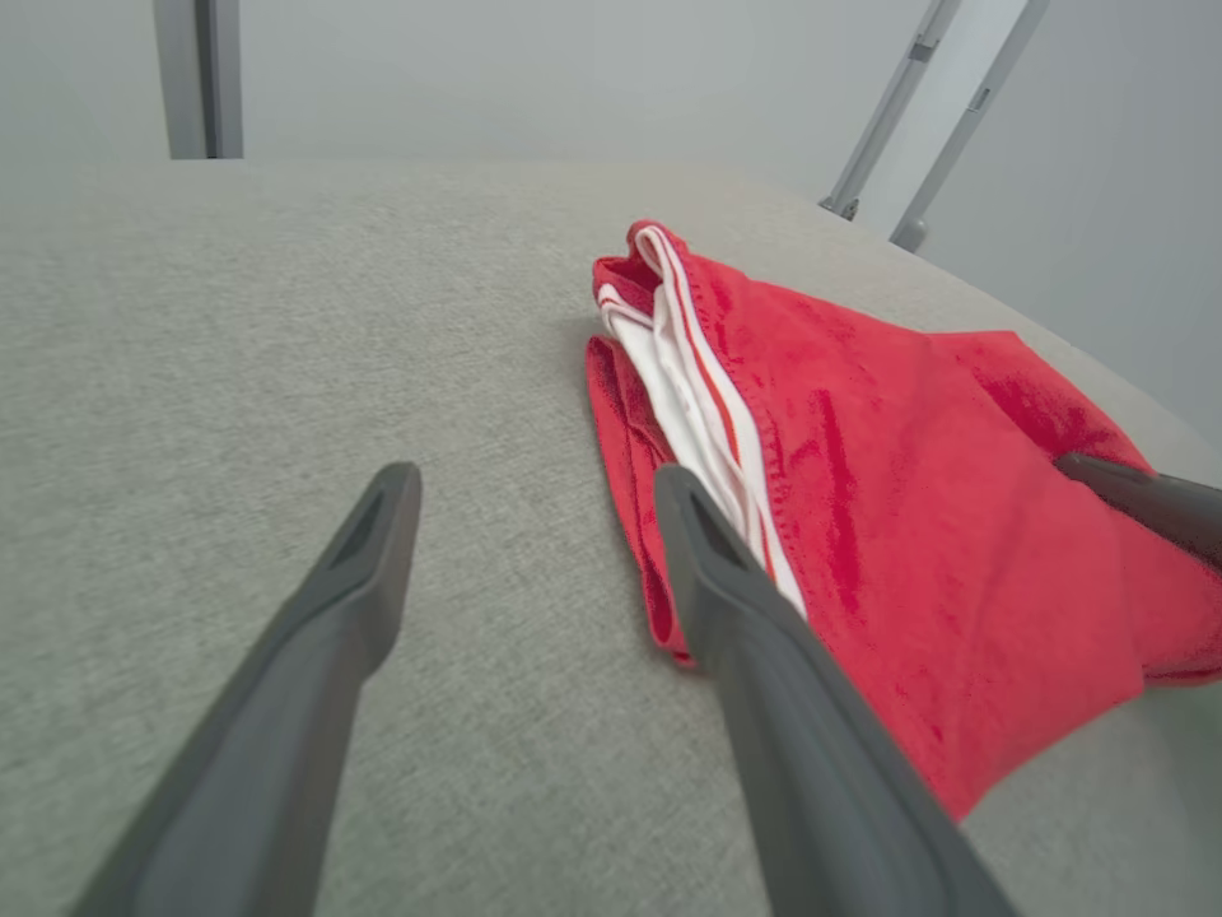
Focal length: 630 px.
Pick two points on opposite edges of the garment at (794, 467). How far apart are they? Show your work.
Physical size ≈ 21.0 cm
Opposite edges: (587, 349), (1172, 683)
Size in pixels = √((1172 - 587)² + (683 - 349)²) = 674 px
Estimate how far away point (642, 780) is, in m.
0.124
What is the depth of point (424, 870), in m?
0.104
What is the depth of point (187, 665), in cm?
11.7
